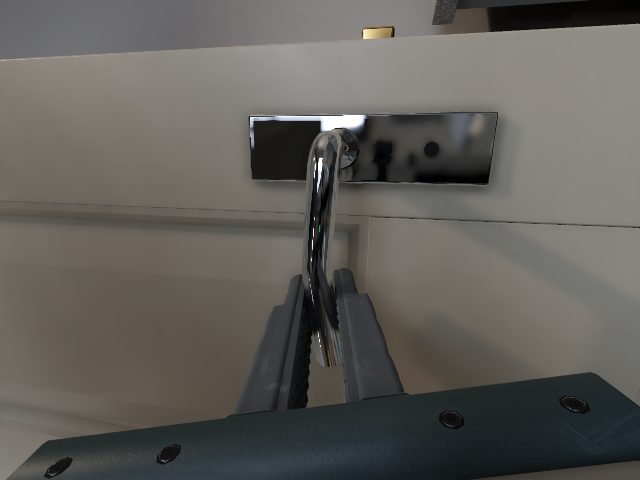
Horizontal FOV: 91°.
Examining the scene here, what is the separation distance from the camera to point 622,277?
19.1 cm

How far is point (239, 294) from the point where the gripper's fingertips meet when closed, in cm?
7.8

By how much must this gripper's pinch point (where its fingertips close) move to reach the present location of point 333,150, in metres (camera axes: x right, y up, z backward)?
(0.004, 0.072, 0.061)

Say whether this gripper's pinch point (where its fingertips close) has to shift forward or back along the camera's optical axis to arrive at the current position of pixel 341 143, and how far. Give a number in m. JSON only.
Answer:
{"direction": "back", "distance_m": 0.055}

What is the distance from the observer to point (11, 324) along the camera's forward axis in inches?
11.85

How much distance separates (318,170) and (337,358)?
0.101 metres

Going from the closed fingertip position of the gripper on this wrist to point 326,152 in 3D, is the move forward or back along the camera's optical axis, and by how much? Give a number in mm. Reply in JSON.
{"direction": "back", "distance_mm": 62}

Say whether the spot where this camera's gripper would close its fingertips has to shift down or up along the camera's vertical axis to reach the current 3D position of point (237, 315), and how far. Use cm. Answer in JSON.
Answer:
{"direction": "down", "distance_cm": 2.8}

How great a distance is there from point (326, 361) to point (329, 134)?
0.118m

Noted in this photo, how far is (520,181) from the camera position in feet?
0.616

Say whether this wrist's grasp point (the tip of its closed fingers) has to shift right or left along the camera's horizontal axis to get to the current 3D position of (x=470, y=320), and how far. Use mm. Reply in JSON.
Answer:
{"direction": "right", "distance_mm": 100}

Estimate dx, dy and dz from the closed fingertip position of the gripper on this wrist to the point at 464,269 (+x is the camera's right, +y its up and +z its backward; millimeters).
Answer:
(92, 12, -1)

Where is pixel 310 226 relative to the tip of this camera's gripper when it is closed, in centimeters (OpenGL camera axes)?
(-0.7, 3.8, 5.5)

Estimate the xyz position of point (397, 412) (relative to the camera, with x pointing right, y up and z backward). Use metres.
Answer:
(0.016, -0.037, -0.067)

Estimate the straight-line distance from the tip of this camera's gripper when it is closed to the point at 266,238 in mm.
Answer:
63

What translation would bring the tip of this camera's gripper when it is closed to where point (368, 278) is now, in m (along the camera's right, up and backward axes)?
(0.031, 0.005, -0.015)

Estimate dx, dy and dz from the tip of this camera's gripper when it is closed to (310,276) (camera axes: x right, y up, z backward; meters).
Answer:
(-0.007, 0.014, 0.049)

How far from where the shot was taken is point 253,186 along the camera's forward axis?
219 mm

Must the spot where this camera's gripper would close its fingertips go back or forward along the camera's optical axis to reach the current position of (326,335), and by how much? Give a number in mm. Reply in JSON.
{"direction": "back", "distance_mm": 39}
